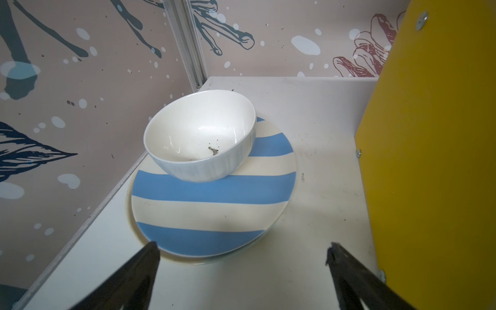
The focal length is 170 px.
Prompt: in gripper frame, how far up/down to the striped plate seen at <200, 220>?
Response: down by 5.4 centimeters

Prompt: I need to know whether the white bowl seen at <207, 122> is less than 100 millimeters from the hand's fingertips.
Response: no

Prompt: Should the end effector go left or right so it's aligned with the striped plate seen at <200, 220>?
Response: left

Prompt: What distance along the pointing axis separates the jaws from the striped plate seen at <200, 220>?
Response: approx. 7.0 centimeters

